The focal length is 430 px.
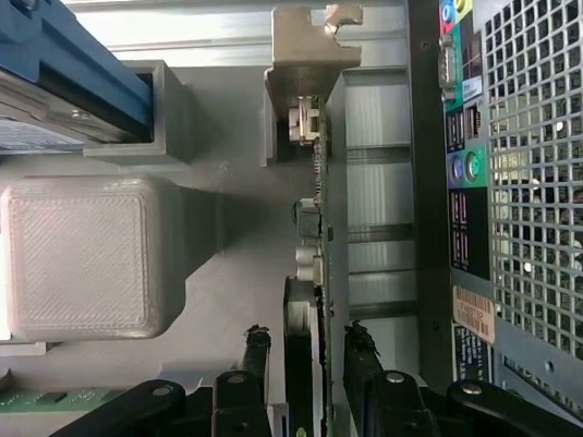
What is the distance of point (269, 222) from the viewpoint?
0.697 feet

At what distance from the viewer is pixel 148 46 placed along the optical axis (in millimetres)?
213

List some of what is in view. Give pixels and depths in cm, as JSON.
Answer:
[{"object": "gpu", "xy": [301, 396], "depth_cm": 14.0}]

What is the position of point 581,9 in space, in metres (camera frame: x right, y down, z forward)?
(0.076, -0.055, 0.111)

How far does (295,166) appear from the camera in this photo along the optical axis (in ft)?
0.69

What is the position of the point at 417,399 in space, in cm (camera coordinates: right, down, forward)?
(2.8, 4.0, 9.5)

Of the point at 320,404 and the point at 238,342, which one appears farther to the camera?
the point at 238,342

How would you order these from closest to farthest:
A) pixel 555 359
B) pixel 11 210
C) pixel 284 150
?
pixel 11 210
pixel 555 359
pixel 284 150

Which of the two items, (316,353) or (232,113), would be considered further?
(232,113)

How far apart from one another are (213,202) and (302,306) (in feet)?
0.28

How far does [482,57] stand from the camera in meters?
0.16

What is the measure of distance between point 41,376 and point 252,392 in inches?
6.52

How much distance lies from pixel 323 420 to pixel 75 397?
0.422 feet

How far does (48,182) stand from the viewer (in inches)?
2.81

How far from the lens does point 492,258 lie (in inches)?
6.53

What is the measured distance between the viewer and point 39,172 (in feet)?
0.67

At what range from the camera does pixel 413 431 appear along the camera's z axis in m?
0.08

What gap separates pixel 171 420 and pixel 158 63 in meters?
0.13
